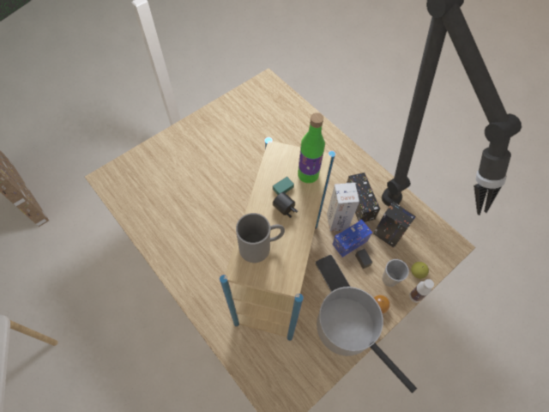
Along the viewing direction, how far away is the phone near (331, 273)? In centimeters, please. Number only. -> 147
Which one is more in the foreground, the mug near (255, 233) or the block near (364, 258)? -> mug
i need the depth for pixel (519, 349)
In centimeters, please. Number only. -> 203
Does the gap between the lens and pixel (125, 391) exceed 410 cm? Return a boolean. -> False
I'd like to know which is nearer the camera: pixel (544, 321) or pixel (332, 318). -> pixel (332, 318)
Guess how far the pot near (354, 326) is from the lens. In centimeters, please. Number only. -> 139
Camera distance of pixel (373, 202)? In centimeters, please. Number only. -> 152
